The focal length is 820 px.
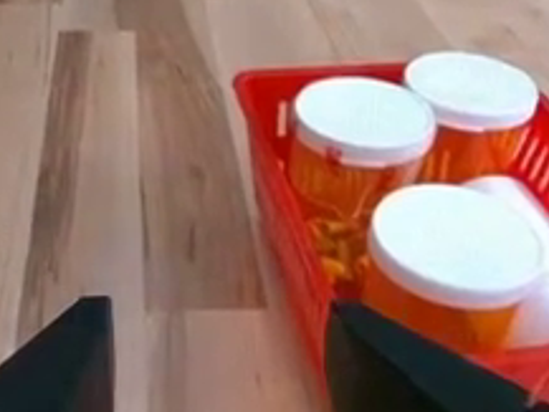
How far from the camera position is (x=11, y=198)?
0.33 m

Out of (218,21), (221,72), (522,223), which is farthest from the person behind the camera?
(218,21)

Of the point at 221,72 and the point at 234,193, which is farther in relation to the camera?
the point at 221,72

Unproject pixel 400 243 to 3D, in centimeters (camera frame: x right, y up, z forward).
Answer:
(3.2, -1.0, 22.4)

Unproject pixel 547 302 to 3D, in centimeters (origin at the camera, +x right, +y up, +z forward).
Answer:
(7.8, -2.8, 25.4)

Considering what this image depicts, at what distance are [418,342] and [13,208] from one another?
0.859 feet

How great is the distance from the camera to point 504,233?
0.23 m

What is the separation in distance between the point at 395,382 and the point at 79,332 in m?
0.04

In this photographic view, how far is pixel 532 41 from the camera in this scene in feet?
1.63

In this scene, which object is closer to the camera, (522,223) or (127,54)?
(522,223)

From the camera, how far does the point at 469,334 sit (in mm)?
218

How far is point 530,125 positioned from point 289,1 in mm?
241

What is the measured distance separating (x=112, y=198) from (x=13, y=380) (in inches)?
10.43

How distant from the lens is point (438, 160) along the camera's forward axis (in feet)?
0.97

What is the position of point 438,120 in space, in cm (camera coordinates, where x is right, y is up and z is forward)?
(5.4, 2.9, 28.8)

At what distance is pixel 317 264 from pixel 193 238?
0.10 meters

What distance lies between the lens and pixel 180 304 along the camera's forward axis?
0.29m

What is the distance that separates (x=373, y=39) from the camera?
1.579 feet

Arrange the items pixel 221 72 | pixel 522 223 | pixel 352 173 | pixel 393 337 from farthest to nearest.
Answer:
pixel 221 72, pixel 352 173, pixel 522 223, pixel 393 337

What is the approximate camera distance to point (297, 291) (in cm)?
27.4

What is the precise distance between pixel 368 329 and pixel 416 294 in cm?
12.4

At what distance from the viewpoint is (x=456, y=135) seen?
0.29 metres
